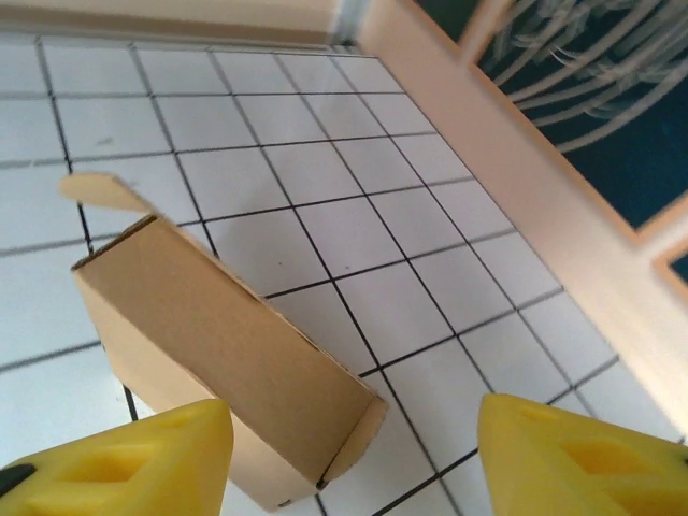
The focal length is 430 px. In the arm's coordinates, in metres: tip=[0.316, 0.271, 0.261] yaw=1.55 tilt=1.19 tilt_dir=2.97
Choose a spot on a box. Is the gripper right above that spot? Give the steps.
Box: pixel (216, 356)
Going straight down, the gripper lands: below the image
Error right in the image ≈ -0.029 m
Error up in the image ≈ 0.058 m
Image right, in the arm's axes = (cos(yaw), sin(yaw)) = (cos(1.55), sin(1.55)) = (0.021, 1.000)
Image up, in the arm's axes = (-sin(yaw), cos(yaw)) = (-1.000, 0.021)
Move = error right × image right + error up × image up = -0.029 × (0.021, 1.000) + 0.058 × (-1.000, 0.021) = (-0.059, -0.028) m
Goal = tip + move = (0.316, 0.271) + (-0.059, -0.028) = (0.257, 0.243) m
Distance to move = √((-0.059)² + (-0.028)²) = 0.065 m
Lined up (within 0.02 m)? 0.065 ≥ 0.02, so no
